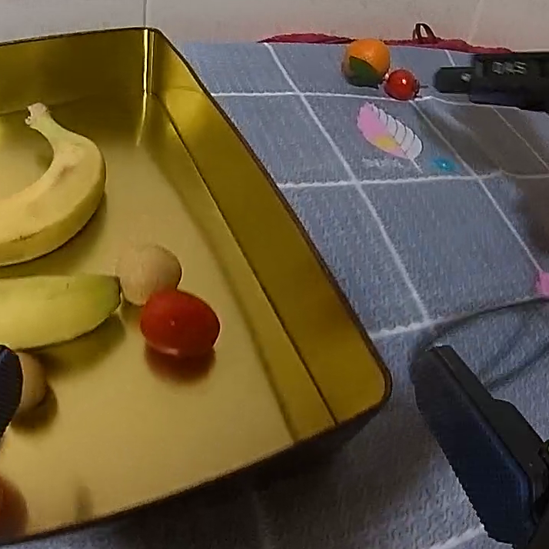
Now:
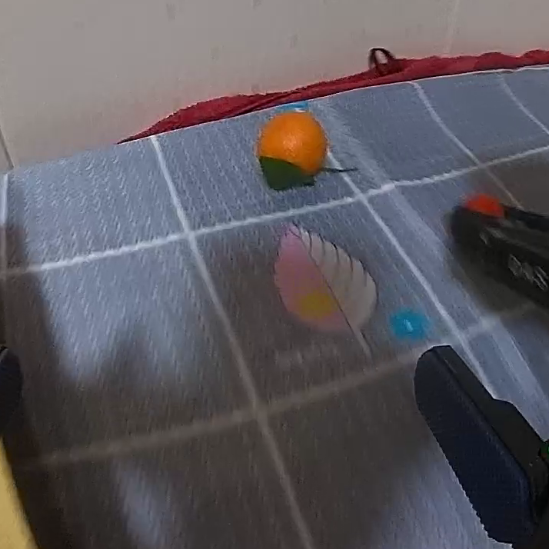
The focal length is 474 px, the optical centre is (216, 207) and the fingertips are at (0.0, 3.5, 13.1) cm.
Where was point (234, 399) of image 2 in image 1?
[339, 174]
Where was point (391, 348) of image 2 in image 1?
[435, 172]
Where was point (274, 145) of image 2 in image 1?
[358, 52]
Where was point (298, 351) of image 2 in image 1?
[377, 160]
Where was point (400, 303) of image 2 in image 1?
[438, 154]
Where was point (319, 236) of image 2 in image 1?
[384, 111]
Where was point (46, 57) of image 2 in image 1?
out of view
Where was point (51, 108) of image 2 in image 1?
[190, 9]
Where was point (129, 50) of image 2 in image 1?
out of view
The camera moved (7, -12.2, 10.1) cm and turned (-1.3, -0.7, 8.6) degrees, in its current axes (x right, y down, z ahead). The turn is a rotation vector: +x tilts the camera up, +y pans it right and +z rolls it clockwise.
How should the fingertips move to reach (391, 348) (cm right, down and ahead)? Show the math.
In image 1: (435, 172)
Lens distortion: too large to triangulate
Depth: about 20.5 cm
Right of the camera: about 8.3 cm
Down from the camera: about 6.6 cm
From the fingertips = (right, down, depth) - fingertips = (8.3, 6.6, 20.5) - (0.0, 3.5, 13.1) = (8.3, 3.1, 7.4) cm
Between the fingers? no
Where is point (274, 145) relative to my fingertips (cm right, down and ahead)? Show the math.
In image 1: (358, 52)
Lens distortion: too large to triangulate
Depth: about 26.8 cm
Right of the camera = (x - centre x) * depth / focal length = (274 - 216) * 26.8 / 474 = 3.3 cm
Down from the camera = (y - centre y) * depth / focal length = (145 - 207) * 26.8 / 474 = -3.5 cm
From the fingertips = (right, down, depth) - fingertips = (3.3, -3.5, 26.8) - (0.0, 3.5, 13.1) = (3.3, -7.0, 13.7) cm
Between the fingers? no
